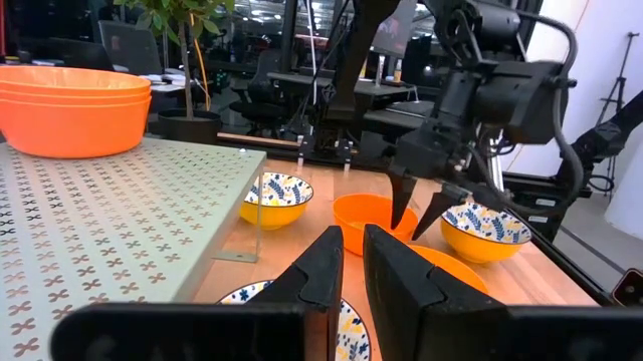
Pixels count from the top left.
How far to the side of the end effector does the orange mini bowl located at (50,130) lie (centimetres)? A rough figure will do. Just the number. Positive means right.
-22
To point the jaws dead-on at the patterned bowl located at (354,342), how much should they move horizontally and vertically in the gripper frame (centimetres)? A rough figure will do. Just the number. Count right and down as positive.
(1, 13)
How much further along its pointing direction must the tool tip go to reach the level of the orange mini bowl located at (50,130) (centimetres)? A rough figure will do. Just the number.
15
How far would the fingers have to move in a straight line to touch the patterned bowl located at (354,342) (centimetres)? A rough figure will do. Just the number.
16
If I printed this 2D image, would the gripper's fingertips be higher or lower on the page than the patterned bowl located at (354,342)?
higher
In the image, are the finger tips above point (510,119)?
no
